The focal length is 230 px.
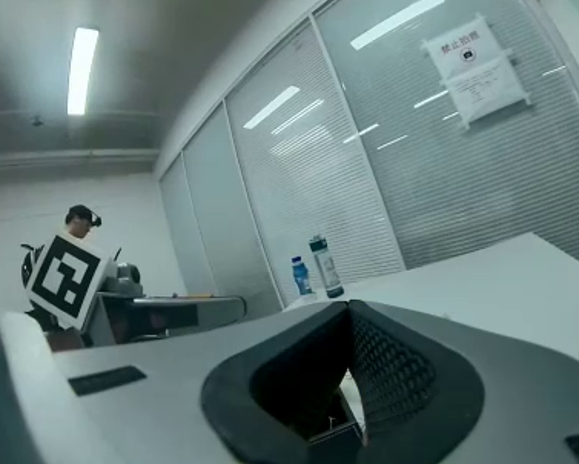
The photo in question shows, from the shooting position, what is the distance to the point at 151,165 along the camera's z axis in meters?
3.73

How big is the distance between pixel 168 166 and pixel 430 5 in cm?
354.6

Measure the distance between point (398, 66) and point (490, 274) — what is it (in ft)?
3.50

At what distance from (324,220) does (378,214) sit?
1.239ft

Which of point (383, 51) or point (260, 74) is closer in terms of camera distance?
point (383, 51)

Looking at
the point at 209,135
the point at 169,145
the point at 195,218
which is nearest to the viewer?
the point at 209,135

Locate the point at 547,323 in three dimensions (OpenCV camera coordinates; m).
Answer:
(0.419, 0.188, 0.240)

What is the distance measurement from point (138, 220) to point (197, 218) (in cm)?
145.3

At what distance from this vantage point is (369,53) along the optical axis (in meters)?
0.98

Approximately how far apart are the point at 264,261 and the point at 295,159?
924 millimetres

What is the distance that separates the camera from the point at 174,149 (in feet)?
9.84

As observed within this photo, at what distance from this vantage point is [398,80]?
0.92 meters

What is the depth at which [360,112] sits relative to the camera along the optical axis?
44.07 inches

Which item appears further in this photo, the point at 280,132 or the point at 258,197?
the point at 258,197

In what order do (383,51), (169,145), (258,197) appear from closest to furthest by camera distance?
1. (383,51)
2. (258,197)
3. (169,145)

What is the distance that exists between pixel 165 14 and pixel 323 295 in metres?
3.20

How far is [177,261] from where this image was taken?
372.0 cm

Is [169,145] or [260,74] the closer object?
[260,74]

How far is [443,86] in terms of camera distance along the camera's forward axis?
781 millimetres

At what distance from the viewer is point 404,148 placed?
3.289 feet

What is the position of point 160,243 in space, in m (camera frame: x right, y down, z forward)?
(-2.028, 0.226, 3.640)

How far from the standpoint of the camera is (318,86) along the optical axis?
4.145 feet

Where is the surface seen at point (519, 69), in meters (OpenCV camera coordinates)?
(0.958, -0.672, 0.513)
